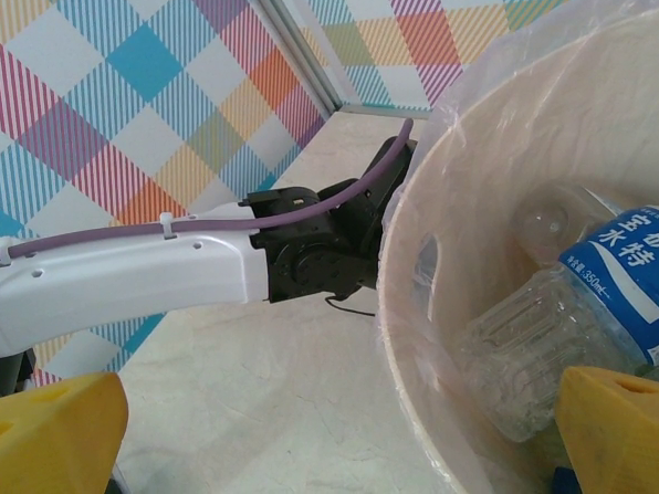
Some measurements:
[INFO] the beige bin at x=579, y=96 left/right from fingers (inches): right by 5
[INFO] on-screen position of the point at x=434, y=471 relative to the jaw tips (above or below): below
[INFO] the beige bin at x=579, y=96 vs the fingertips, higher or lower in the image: higher
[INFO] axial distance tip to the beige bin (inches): 7
